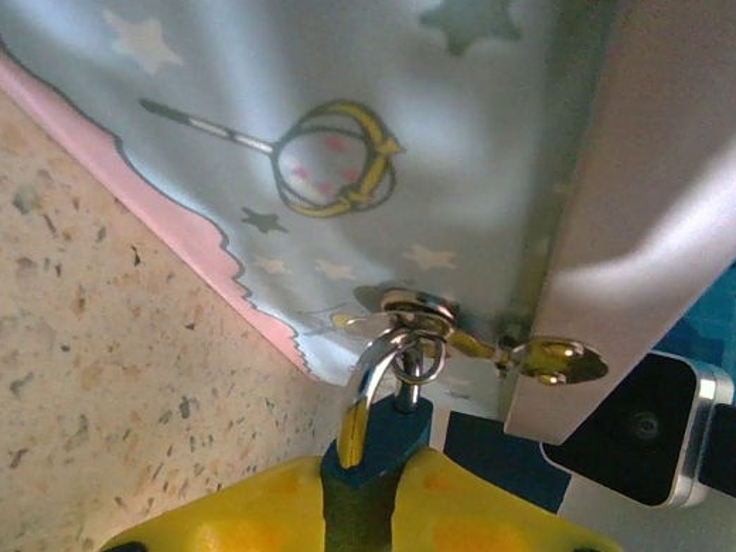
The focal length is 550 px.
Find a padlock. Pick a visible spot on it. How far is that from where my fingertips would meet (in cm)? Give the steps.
Where the fingertips would meet: at (357, 486), depth ≈ 9.3 cm
Padlock: at (382, 433), depth ≈ 9.1 cm
Forward = object depth - fingertip depth = 9.1 - 9.3 = -0.2 cm
Right of the fingertips ≈ 0.4 cm
Down from the fingertips ≈ -1.0 cm
Distance = √(forward² + right² + down²) = √((-0.2)² + 0.4² + (-1.0)²) = 1.1 cm
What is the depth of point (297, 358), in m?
0.150
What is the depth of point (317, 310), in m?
0.105
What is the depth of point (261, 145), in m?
0.061
